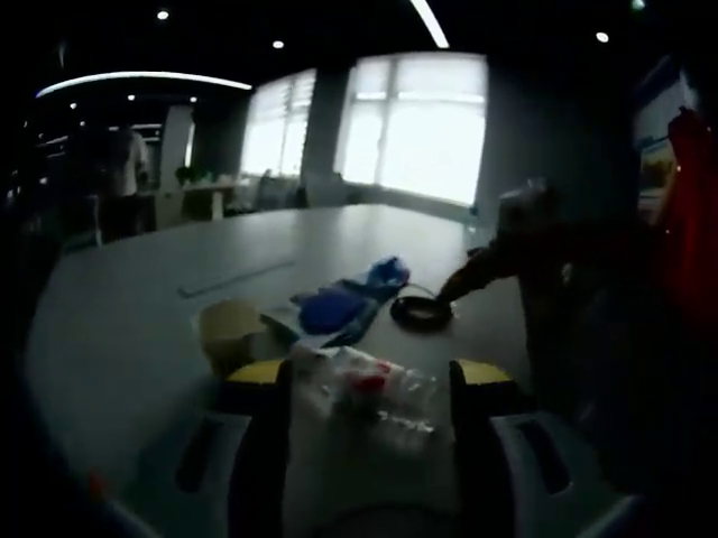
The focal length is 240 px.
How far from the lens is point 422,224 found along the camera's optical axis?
4.696ft

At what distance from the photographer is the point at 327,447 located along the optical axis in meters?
0.169

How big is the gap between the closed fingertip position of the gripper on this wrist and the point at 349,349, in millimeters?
132

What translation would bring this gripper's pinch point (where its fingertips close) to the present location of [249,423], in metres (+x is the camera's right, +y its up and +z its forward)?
(-0.038, -0.003, -0.065)

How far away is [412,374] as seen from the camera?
221 mm

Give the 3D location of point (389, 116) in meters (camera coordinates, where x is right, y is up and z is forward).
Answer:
(0.245, 1.717, 2.400)

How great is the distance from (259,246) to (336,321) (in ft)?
1.437

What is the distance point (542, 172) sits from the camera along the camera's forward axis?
1.727m

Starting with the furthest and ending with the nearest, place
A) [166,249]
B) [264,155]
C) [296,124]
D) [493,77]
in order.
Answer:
[264,155] > [296,124] > [493,77] > [166,249]

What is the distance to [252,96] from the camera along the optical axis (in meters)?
3.409

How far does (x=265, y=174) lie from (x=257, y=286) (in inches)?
100.99

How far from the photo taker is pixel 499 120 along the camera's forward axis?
1816mm

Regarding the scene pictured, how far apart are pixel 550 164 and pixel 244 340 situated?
101.89 inches

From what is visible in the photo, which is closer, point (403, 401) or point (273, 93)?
point (403, 401)

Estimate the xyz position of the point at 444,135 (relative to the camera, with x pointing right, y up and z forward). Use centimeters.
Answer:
(80.0, 134.7, 216.3)

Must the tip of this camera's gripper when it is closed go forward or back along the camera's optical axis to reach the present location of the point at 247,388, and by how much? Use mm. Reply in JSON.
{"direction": "back", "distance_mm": 46}

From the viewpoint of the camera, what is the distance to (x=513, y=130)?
1.776 metres

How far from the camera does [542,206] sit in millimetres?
219

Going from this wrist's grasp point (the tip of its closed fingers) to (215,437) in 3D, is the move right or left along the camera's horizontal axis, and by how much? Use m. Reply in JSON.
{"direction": "left", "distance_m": 0.045}

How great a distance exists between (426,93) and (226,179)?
2885 mm

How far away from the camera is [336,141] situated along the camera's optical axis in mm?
2803

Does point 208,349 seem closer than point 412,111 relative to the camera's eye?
Yes

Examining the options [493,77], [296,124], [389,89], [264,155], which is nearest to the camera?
[493,77]

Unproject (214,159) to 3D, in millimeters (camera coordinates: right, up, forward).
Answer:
(-3511, 2353, 4227)

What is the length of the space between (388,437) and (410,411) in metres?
0.035

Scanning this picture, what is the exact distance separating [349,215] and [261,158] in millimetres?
3199
